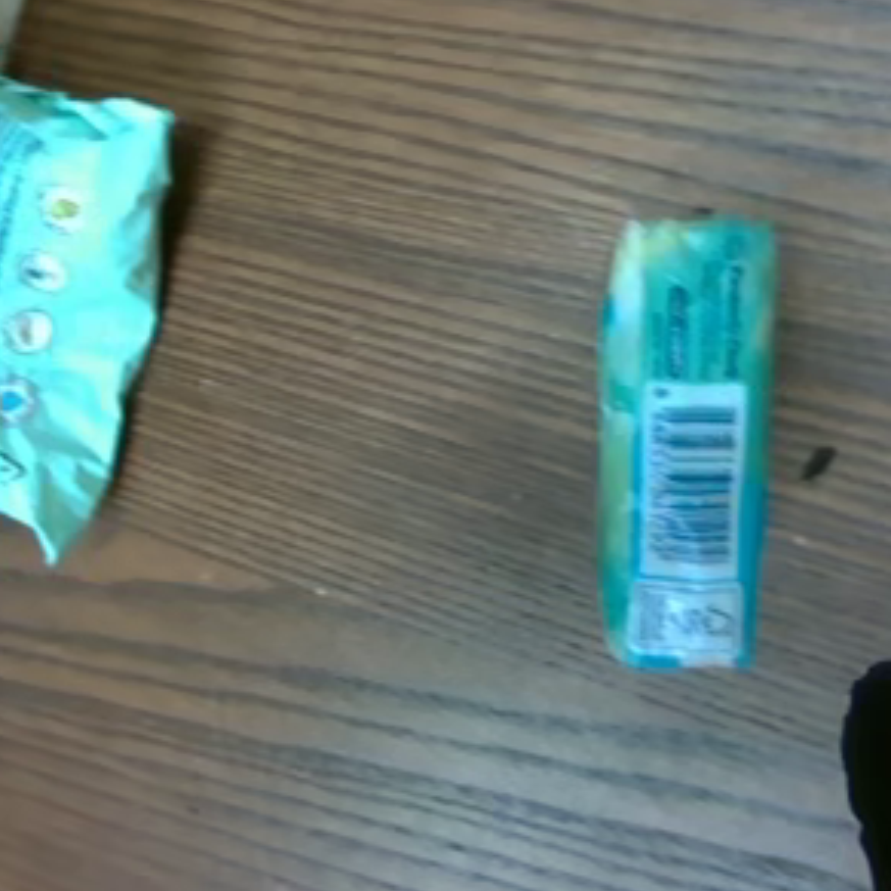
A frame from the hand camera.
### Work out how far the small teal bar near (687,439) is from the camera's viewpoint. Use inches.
Looking through the camera, the small teal bar near (687,439) is about 6.3 inches away.

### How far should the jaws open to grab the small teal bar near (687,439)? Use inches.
The estimated width of the small teal bar near (687,439) is 1.1 inches.

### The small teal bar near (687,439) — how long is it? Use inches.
Tip to tip, the small teal bar near (687,439) measures about 2.9 inches.

